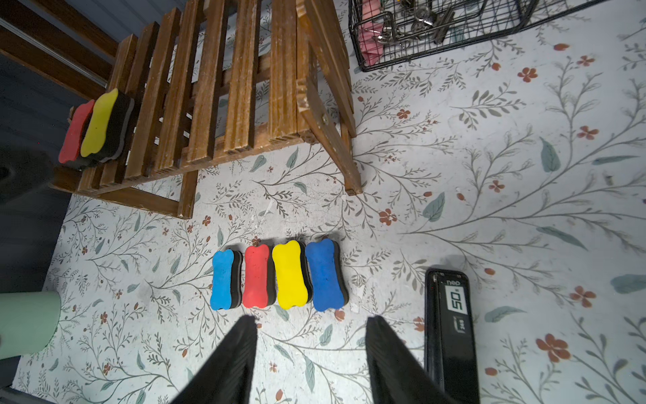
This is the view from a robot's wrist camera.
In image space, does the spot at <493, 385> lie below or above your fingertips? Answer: below
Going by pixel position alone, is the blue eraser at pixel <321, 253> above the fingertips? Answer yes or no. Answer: yes
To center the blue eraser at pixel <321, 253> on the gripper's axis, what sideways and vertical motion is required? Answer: right 0.3in, down 3.2in
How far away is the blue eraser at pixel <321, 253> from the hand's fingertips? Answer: ~6.5in
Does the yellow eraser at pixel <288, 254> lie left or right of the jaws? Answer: left
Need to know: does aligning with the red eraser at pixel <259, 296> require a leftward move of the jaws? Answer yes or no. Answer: yes
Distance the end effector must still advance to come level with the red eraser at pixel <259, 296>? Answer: ~5.3in
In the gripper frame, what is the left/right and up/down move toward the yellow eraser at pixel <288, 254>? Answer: left 1.3in, down 3.7in
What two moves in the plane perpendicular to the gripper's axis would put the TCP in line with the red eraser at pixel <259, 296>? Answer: left 2.6in, down 5.4in
